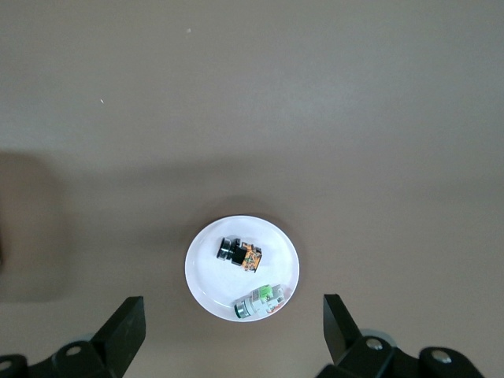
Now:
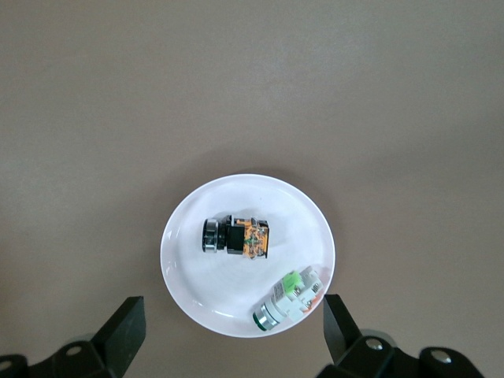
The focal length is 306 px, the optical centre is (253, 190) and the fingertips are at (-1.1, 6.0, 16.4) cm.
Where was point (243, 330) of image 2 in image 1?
[225, 314]
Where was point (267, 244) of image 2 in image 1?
[257, 264]
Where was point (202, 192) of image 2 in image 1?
[225, 220]
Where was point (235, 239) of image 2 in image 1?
[239, 256]
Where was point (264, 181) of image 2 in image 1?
[265, 224]
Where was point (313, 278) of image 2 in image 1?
[280, 293]
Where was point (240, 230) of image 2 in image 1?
[243, 251]
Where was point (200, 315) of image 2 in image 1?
[201, 298]
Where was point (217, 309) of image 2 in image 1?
[212, 297]
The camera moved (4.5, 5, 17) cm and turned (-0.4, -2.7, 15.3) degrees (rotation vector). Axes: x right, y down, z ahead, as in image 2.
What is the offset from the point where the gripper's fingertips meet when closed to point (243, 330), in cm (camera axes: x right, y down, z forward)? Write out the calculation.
Match in image 1: (225, 314)
Lens distortion: small
Corrected for the turn = (225, 314) rotated by (0.4, 2.7, -15.3) degrees = (273, 313)
Shift in x = 273 - 243 = 30 px
Pixels from centre = 273 - 253 = 20 px
Depth = (focal length * move right - pixels from centre * move ahead) / shift = (306 * 4.5 - 20 * 17) / 30 = (1377 - 340) / 30 = 1037 / 30 = 34.6 cm
Right of the camera = (x - centre x) * depth / focal length = (243 - 253) * 34.6 / 306 = -1.1 cm
Down from the camera = (y - centre y) * depth / focal length = (330 - 190) * 34.6 / 306 = 15.8 cm
Offset = (right, down, depth) - fingertips = (-1.1, 15.8, 34.6) - (-1.1, 6.0, 16.4) = (0.0, 9.8, 18.2) cm
Between the fingers? no
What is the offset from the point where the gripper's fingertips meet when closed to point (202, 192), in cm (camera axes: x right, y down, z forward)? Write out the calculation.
Match in image 1: (225, 220)
Lens distortion: small
Corrected for the turn = (225, 220) rotated by (0.4, 2.7, -15.3) degrees = (248, 222)
Shift in x = 248 - 202 = 46 px
Pixels from centre = 248 - 253 = -5 px
Depth = (focal length * move right - pixels from centre * move ahead) / shift = (306 * 4.5 - (-5) * 17) / 46 = (1377 - (-85)) / 46 = 1462 / 46 = 31.8 cm
Right of the camera = (x - centre x) * depth / focal length = (202 - 253) * 31.8 / 306 = -5.3 cm
Down from the camera = (y - centre y) * depth / focal length = (192 - 190) * 31.8 / 306 = 0.2 cm
Offset = (right, down, depth) - fingertips = (-5.3, 0.2, 31.8) - (-1.1, 6.0, 16.4) = (-4.2, -5.8, 15.4) cm
Between the fingers? no
